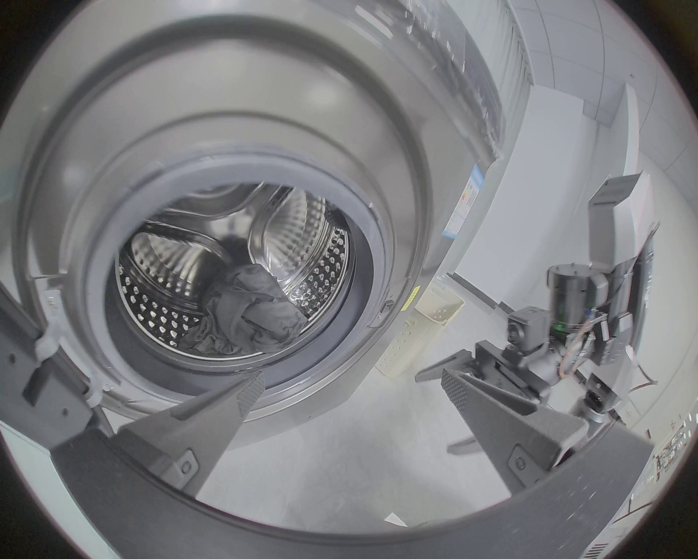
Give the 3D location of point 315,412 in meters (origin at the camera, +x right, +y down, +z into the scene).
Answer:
(-0.089, 0.361, 0.445)

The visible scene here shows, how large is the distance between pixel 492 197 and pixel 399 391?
2.203m

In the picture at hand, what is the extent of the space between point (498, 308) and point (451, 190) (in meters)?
2.561

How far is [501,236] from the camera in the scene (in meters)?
1.776

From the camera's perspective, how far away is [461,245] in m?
1.877

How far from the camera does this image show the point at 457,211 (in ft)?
0.793

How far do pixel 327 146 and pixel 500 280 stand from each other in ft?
8.377

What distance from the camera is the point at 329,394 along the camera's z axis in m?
0.407

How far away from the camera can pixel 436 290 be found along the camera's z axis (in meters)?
0.879

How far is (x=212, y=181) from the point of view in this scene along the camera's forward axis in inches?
3.21

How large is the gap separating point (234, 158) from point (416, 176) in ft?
0.509

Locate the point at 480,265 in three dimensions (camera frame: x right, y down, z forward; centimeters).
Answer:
(161.0, -16.9, 201.1)

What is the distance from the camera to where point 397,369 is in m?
0.687

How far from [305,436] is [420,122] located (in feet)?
2.271

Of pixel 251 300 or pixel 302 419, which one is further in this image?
pixel 302 419

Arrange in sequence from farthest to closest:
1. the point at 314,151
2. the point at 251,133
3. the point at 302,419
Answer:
1. the point at 302,419
2. the point at 314,151
3. the point at 251,133

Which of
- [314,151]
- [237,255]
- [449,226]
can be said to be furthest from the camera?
[237,255]

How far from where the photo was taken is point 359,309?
10.74 inches

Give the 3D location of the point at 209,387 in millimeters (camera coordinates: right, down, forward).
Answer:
(-194, 152, 206)

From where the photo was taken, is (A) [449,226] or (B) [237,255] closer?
(A) [449,226]

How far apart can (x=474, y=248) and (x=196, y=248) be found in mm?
2528

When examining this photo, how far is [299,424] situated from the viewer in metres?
0.453

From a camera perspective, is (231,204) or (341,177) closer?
(341,177)
